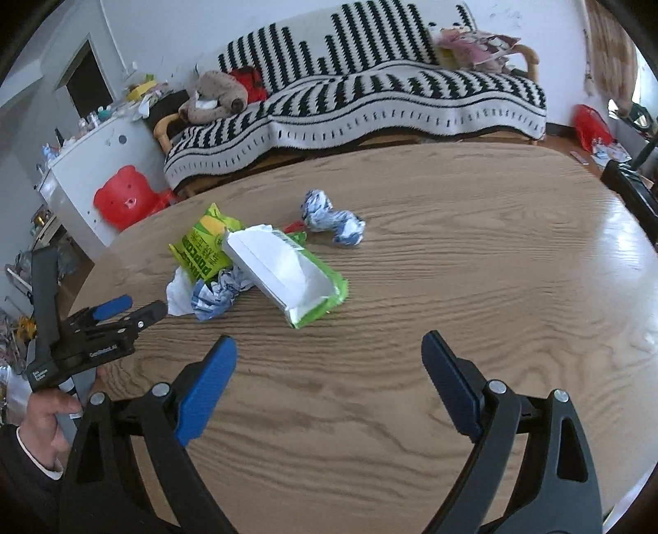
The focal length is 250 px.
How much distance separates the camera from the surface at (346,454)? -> 13.3cm
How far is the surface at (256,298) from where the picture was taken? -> 24.2cm
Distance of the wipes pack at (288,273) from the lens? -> 19.3cm
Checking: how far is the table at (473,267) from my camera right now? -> 19.8cm
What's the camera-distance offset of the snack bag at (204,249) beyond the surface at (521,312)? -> 7.2cm
